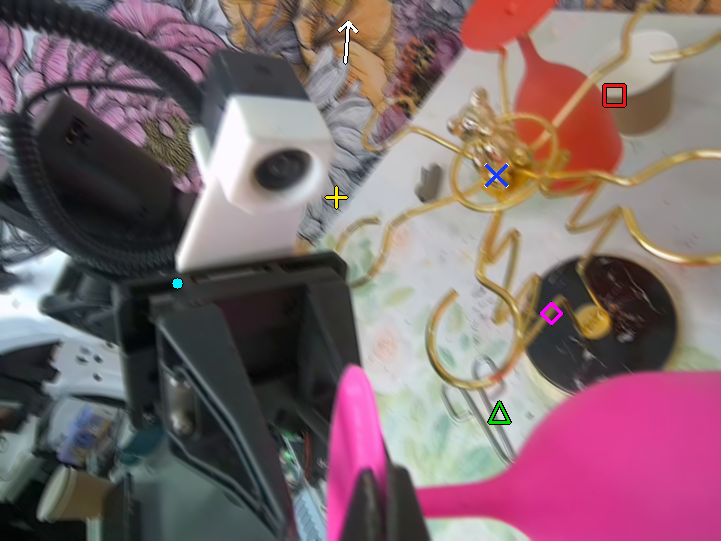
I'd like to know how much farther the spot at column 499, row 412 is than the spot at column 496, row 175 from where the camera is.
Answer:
234 mm
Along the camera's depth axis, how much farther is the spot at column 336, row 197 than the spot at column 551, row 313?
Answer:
418 mm
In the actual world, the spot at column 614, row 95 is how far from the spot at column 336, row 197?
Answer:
551 mm
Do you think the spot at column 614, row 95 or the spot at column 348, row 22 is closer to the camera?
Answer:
the spot at column 614, row 95
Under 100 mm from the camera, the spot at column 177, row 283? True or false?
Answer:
false
